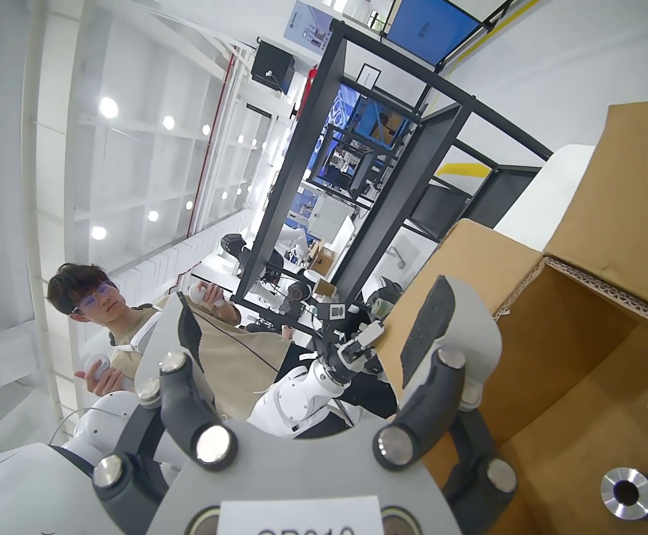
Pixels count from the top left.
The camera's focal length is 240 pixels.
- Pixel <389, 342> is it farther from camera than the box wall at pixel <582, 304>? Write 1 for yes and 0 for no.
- 1
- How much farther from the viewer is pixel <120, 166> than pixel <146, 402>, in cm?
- 335 centimeters
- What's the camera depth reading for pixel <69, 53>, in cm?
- 212 centimeters
